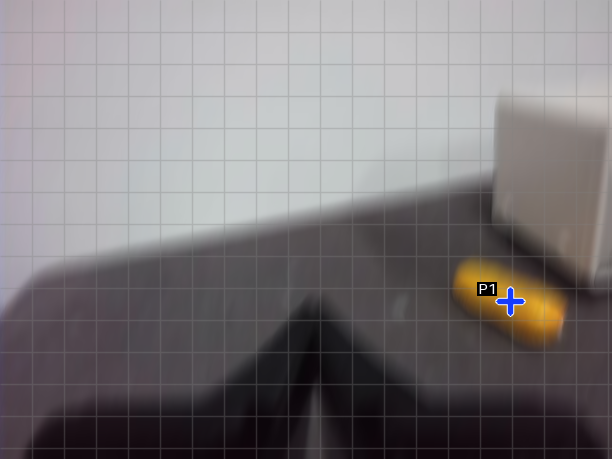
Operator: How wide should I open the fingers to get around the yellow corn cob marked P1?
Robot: Somewhere near 4.4 cm.
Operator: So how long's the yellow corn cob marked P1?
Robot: 12.8 cm, roughly.
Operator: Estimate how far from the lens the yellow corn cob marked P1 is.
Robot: Around 43.9 cm.
